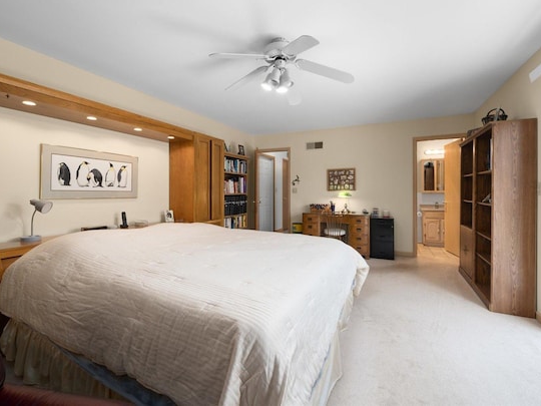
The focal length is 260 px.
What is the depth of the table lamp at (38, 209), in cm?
215.6
